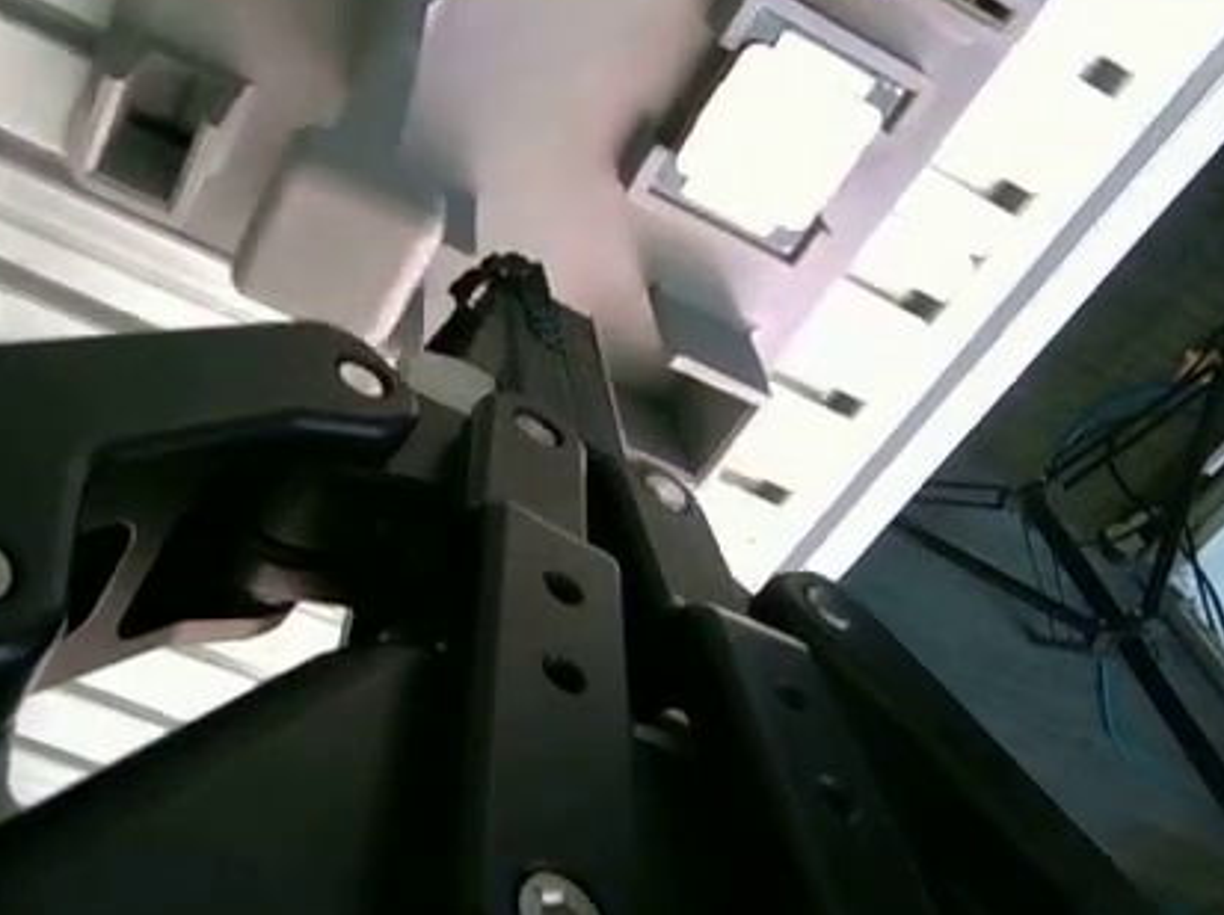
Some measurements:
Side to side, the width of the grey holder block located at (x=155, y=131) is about 36mm.
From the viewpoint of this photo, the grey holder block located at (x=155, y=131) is 311mm away.
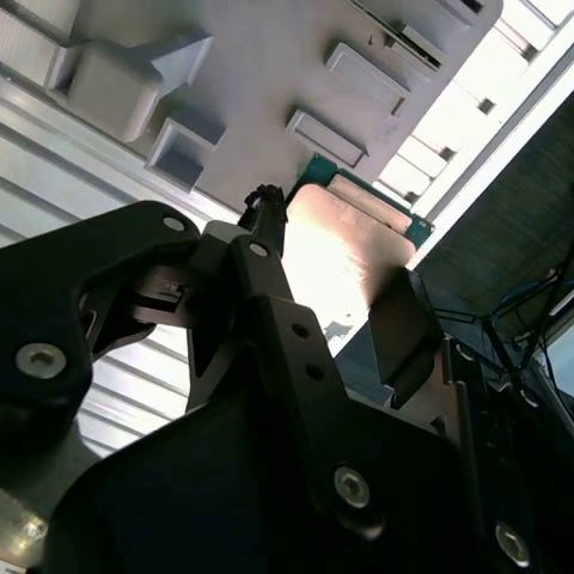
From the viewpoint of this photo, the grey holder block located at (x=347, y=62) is 290mm away.
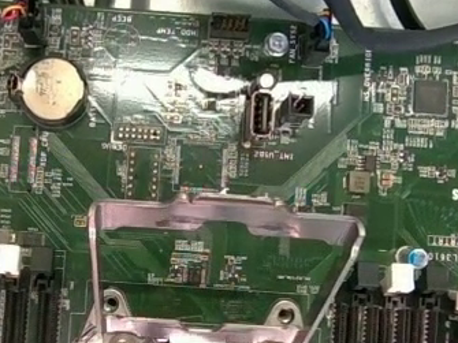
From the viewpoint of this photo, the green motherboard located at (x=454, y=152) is 177mm away.
